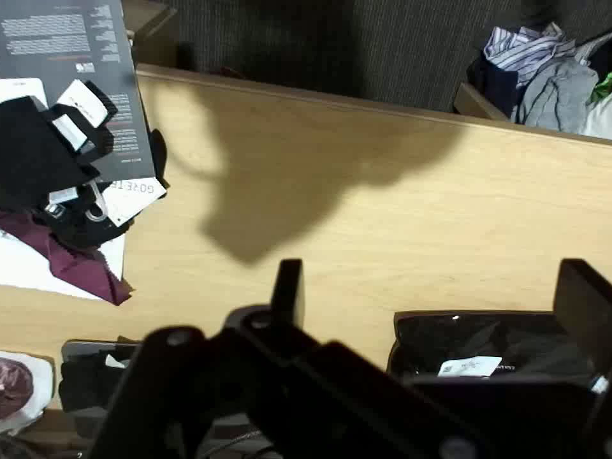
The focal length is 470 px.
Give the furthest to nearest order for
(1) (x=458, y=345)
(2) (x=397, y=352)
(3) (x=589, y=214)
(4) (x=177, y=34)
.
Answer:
(4) (x=177, y=34)
(2) (x=397, y=352)
(1) (x=458, y=345)
(3) (x=589, y=214)

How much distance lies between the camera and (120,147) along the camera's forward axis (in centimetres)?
44.8

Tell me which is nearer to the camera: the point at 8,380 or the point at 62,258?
the point at 62,258

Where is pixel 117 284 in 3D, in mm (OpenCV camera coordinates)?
(-214, 63, 556)

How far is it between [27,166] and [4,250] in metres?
0.144

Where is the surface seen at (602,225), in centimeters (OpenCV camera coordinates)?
(35.3, -0.4, 53.1)

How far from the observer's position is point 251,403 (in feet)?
0.388

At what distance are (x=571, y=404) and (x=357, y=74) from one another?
120.6 centimetres

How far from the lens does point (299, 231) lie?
530mm

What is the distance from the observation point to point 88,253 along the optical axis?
51.2cm

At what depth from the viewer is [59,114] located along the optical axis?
407 mm

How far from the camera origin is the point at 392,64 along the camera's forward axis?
3.912 feet

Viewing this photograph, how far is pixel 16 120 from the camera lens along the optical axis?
0.406m

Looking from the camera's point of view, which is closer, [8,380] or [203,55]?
[8,380]

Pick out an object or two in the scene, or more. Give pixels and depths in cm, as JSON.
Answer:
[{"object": "table", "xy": [419, 236], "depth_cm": 53.5}]

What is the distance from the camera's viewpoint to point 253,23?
113.9cm

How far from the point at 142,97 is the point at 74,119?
6.3 cm

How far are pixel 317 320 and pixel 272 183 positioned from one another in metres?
0.208
